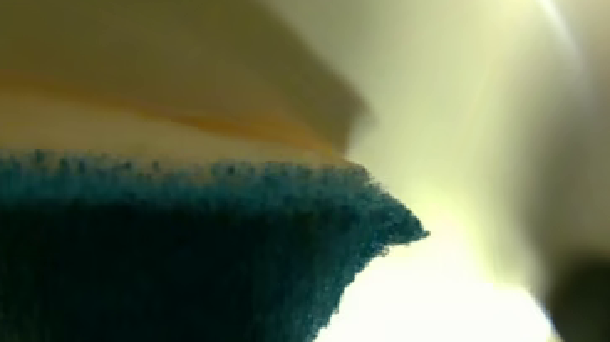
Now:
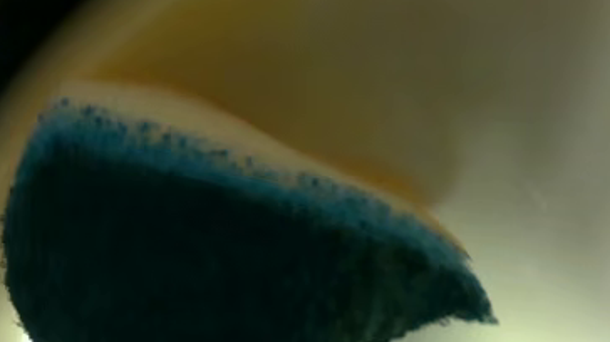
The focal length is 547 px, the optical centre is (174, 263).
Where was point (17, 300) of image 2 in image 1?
on the gripper
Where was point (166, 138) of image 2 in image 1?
moved
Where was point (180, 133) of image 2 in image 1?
moved
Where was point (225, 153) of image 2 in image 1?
moved
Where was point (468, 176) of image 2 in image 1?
out of view
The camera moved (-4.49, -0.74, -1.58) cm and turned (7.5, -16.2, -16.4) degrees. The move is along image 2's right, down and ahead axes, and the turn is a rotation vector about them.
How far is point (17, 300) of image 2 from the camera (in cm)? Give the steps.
Match in image 1: it moves with the camera, so can't triangulate
Depth by eye ≈ 9.5 cm
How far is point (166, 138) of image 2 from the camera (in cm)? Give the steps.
Match in image 1: it moved, so can't triangulate
Depth by eye ≈ 8.4 cm
